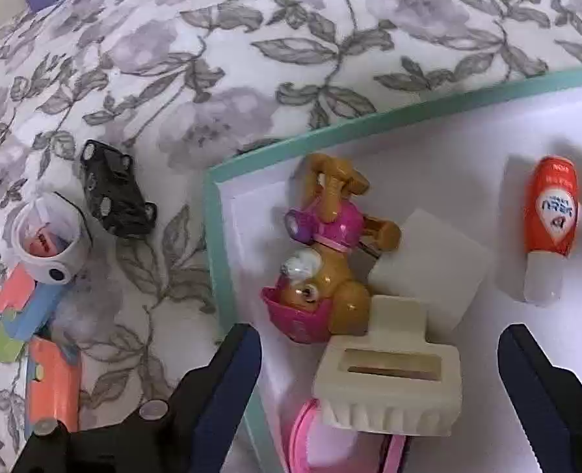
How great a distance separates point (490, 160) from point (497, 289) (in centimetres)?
7.1

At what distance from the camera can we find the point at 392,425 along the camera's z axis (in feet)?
0.415

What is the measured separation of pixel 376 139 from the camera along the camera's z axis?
198mm

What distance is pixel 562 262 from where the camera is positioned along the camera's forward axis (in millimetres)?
152

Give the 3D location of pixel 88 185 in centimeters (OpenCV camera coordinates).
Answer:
(-12.2, -2.9, 21.4)

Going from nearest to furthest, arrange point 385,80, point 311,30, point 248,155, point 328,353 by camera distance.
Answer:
point 328,353 → point 248,155 → point 385,80 → point 311,30

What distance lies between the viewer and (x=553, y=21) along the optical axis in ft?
0.721

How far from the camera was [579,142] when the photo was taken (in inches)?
7.26

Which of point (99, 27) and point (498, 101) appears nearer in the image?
point (498, 101)

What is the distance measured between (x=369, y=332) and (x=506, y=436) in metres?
0.085

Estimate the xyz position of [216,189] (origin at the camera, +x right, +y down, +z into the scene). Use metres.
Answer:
(-0.038, -0.023, 0.198)

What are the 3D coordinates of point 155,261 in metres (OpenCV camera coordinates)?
(-0.077, 0.014, 0.218)

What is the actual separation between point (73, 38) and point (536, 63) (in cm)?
41.0

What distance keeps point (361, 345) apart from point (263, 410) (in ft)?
0.178

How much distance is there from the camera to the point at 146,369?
199mm

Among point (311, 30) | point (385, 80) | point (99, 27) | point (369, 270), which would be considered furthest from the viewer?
point (99, 27)

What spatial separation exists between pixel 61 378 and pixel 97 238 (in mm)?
88

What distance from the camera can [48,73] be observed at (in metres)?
0.313

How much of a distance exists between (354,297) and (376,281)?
0.014 metres

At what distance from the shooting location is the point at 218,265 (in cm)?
18.1

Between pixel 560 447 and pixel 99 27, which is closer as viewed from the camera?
pixel 560 447

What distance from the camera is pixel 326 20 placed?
25.3cm

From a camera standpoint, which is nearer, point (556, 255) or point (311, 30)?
point (556, 255)
